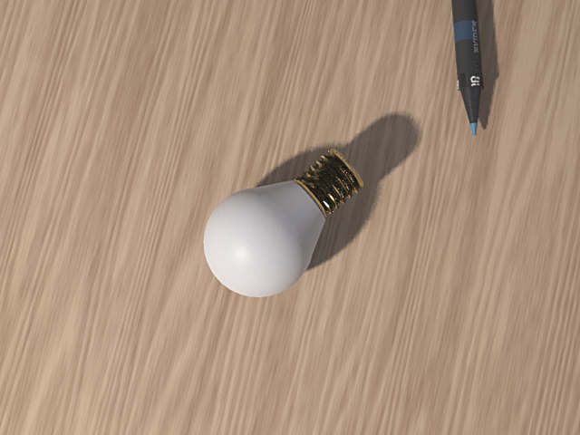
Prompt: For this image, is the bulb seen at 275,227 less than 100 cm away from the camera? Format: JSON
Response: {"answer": true}

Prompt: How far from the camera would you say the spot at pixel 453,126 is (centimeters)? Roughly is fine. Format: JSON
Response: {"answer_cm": 59}

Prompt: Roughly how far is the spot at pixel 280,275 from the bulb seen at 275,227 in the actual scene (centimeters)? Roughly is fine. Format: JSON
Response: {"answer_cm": 2}

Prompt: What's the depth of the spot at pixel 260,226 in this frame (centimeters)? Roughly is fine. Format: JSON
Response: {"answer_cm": 53}

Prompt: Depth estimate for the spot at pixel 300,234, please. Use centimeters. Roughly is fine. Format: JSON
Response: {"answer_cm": 53}

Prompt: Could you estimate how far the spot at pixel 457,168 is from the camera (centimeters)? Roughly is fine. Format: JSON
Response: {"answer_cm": 59}

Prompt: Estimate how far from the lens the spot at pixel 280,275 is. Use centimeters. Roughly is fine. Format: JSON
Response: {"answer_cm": 53}

